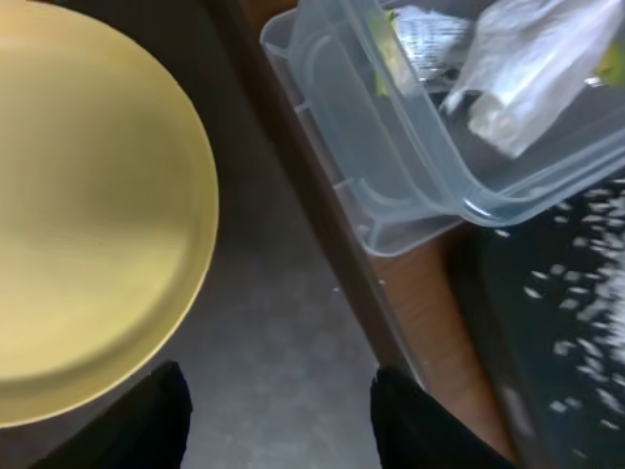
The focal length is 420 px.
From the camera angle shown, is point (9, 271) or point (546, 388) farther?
point (546, 388)

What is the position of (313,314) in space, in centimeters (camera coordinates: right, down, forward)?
(0.0, 4.0, 21.4)

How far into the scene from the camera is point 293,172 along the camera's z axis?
0.721ft

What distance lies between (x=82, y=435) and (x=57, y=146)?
0.580 feet

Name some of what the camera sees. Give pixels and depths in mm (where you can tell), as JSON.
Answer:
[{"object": "yellow-green plate", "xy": [16, 209], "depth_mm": 187}, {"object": "clear tub", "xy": [432, 194]}]

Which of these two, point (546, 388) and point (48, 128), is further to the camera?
point (546, 388)

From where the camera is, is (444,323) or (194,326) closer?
(194,326)

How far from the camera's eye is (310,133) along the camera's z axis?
0.219 m

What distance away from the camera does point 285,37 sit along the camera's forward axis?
223mm

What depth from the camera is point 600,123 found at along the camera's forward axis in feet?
0.878

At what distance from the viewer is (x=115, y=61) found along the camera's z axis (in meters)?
0.196

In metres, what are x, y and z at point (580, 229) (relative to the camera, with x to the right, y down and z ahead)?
(0.154, -0.003, 0.256)

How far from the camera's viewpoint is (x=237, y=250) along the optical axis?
0.688 ft

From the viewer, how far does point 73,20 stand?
18.8 centimetres

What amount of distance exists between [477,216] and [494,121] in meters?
0.080

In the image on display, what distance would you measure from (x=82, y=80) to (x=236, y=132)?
0.078 metres

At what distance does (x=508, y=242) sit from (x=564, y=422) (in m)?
0.102

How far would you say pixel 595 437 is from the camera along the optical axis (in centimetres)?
24.3
